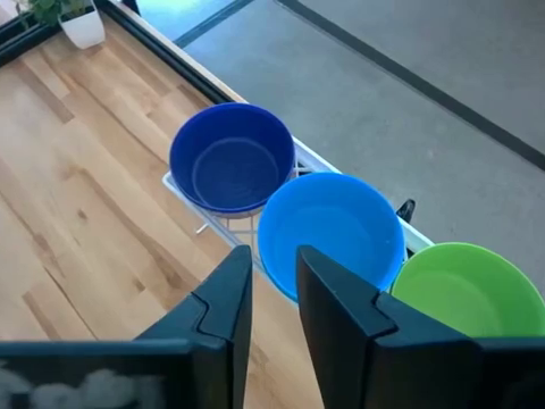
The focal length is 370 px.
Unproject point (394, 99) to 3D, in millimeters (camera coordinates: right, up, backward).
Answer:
(547, 474, -1704)

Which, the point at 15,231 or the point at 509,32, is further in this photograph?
the point at 509,32

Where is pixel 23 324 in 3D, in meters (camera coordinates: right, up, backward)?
(-0.328, -0.158, -0.463)

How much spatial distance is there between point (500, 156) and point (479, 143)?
93 millimetres

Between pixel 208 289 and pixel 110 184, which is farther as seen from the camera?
pixel 110 184

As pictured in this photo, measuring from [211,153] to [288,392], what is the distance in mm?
293

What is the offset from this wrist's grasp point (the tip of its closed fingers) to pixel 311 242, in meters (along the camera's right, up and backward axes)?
(0.033, -0.017, -0.240)

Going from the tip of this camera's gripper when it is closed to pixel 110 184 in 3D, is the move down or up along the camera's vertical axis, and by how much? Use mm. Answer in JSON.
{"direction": "up", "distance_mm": 49}

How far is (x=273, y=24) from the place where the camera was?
1906mm

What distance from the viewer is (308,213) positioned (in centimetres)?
35.8

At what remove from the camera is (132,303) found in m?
0.479

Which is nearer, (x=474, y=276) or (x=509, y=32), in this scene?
(x=474, y=276)

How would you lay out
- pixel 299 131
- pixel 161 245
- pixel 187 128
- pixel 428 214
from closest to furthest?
1. pixel 187 128
2. pixel 161 245
3. pixel 428 214
4. pixel 299 131

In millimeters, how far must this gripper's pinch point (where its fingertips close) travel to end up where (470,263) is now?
273

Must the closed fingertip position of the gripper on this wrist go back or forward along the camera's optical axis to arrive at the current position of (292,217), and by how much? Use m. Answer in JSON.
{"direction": "forward", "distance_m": 0.240}

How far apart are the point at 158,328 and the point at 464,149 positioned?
1.760m

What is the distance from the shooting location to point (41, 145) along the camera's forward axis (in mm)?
583

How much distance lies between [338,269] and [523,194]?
1.721 m

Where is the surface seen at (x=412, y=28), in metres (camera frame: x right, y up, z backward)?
(0.703, 0.884, -1.900)

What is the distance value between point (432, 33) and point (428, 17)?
0.376ft

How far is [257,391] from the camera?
0.440m

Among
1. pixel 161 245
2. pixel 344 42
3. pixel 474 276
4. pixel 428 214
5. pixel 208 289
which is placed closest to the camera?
pixel 208 289

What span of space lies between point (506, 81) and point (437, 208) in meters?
0.784

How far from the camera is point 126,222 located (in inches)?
20.81

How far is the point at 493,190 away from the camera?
1.517m

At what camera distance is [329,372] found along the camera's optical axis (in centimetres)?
8.1

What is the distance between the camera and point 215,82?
0.623 meters
